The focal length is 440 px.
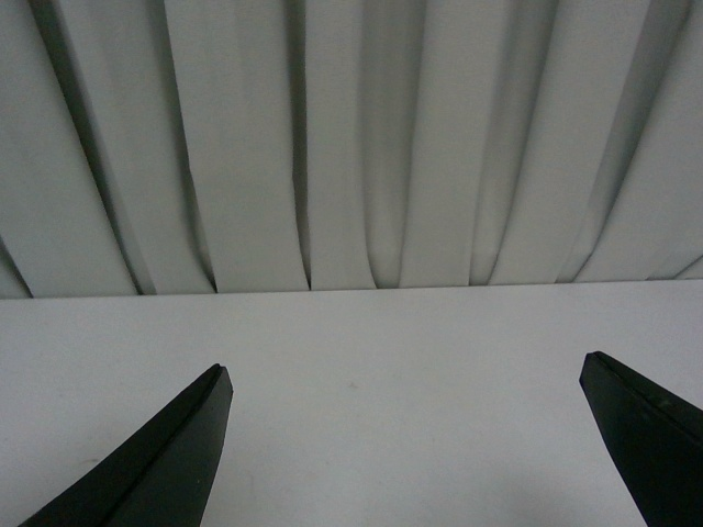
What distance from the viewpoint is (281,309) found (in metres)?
0.568

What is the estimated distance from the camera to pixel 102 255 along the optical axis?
545mm

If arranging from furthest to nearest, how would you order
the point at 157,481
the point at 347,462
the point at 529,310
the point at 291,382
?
the point at 529,310 → the point at 291,382 → the point at 347,462 → the point at 157,481

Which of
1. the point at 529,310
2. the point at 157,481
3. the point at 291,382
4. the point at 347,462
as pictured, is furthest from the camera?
the point at 529,310

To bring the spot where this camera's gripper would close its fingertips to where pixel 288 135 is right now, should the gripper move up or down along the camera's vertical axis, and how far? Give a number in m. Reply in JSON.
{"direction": "up", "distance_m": 0.161}

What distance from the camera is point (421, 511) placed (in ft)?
1.120

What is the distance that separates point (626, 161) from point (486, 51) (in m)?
0.233

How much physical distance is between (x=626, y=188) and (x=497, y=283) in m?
0.195

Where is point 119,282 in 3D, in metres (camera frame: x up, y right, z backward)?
(-0.019, -0.308, -0.575)

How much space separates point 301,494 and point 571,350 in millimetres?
340

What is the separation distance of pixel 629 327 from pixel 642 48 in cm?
31.4

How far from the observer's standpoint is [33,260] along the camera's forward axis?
0.544 m

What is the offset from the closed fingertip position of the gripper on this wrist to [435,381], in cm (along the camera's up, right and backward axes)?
(-9.6, 8.0, -35.9)

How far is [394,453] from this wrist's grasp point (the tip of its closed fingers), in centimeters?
32.0

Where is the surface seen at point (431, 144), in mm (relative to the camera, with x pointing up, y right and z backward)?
(132, 84, -464)

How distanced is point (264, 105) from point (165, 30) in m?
0.111

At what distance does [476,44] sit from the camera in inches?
16.05

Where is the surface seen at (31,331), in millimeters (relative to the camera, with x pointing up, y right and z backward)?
(-76, -391, -529)

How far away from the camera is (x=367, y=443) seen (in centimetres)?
39.6

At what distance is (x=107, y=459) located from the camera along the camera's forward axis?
0.074 metres

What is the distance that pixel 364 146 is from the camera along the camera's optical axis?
0.472 metres

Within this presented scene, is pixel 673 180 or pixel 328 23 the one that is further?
pixel 673 180

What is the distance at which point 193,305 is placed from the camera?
572 millimetres

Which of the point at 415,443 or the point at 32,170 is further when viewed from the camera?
the point at 32,170

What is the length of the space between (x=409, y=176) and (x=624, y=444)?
0.443 metres

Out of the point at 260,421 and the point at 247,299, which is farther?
the point at 247,299

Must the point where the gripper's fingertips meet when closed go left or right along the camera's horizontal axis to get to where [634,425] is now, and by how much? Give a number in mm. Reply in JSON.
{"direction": "right", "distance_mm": 44}
